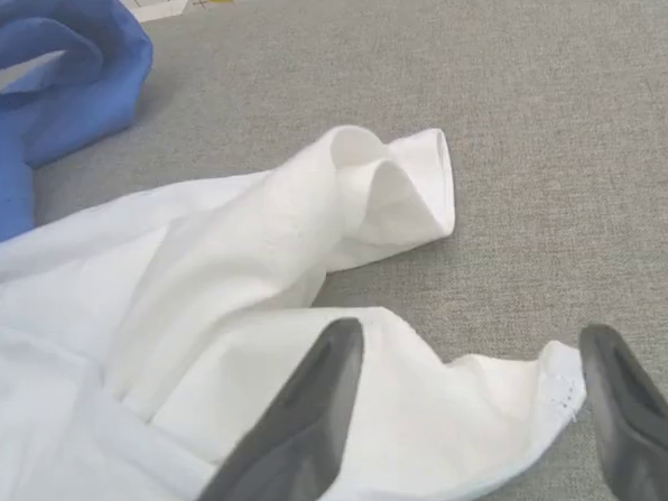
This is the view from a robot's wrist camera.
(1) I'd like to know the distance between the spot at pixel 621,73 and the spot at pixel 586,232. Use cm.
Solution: about 9.0 cm
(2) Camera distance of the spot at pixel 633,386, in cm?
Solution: about 8.1 cm
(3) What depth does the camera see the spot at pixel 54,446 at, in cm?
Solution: about 18.5 cm
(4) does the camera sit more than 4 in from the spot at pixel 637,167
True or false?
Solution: true
